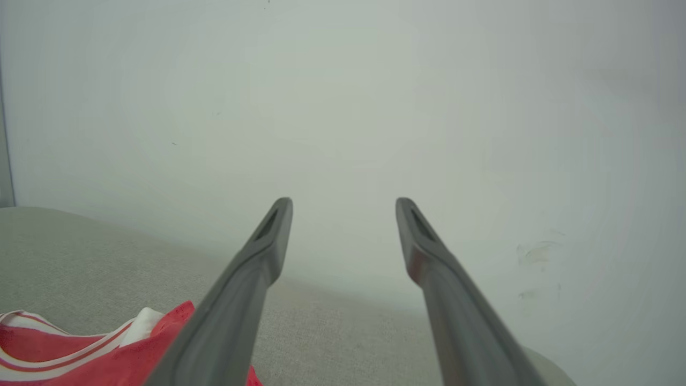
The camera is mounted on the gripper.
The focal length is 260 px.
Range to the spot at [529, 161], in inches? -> 19.5
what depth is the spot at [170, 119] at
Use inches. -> 24.2
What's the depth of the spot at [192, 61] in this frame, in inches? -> 22.8
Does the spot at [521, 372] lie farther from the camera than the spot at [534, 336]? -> no
